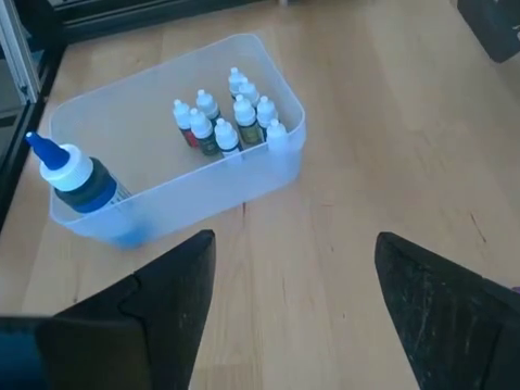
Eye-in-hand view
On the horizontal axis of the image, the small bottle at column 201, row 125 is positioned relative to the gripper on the left.
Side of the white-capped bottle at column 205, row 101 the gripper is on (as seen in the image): right
